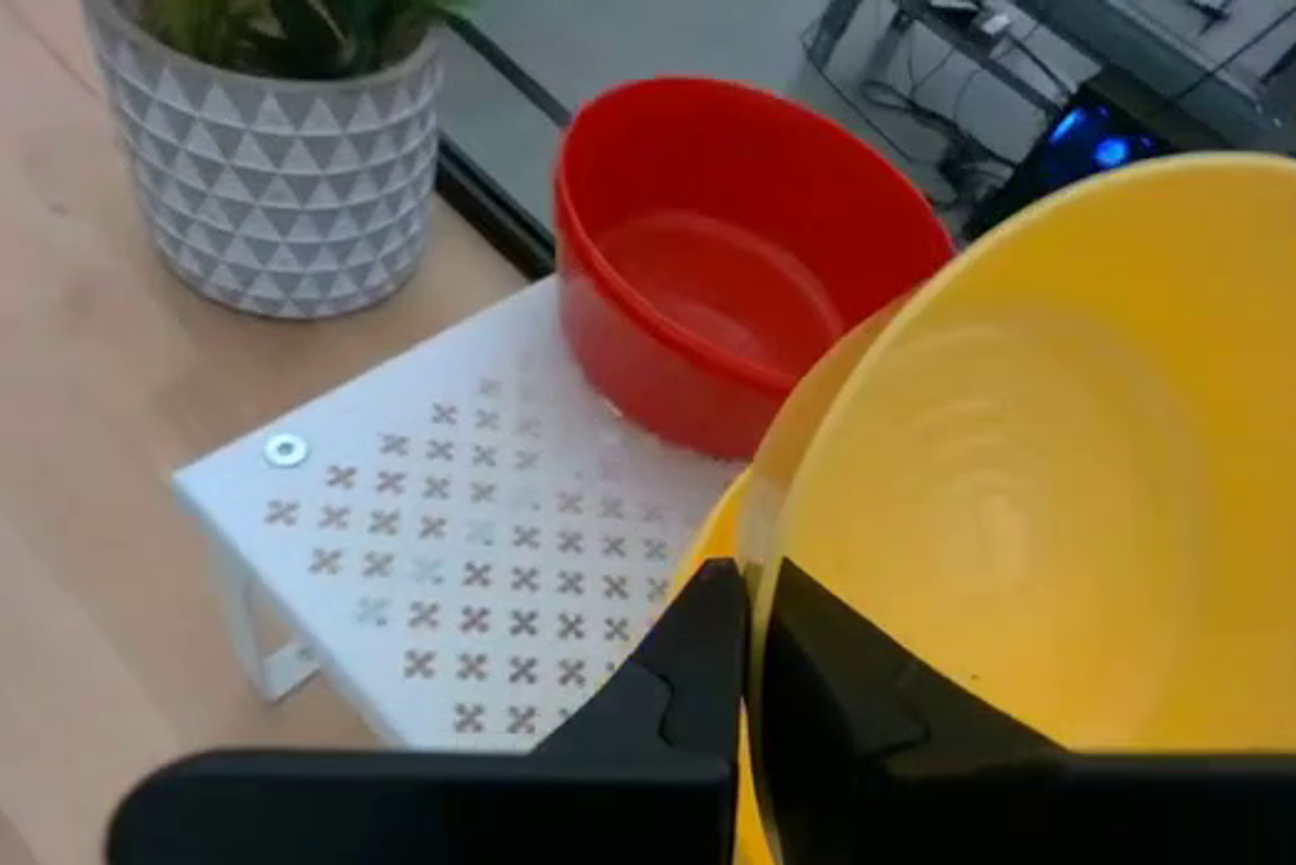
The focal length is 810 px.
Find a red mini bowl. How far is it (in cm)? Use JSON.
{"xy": [744, 231], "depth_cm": 26.4}
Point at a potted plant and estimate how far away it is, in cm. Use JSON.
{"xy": [271, 90], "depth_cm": 28.1}
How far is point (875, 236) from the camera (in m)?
0.248
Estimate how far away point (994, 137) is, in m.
2.465
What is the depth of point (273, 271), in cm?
34.7
